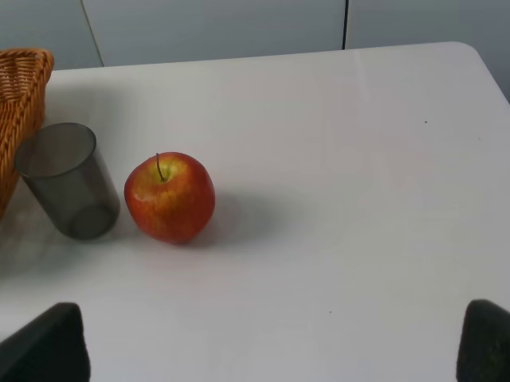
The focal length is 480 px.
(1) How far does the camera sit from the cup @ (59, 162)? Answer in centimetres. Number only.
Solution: 43.3
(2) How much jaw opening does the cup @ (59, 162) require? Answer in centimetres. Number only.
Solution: 6.4
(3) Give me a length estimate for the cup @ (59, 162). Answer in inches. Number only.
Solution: 4.4
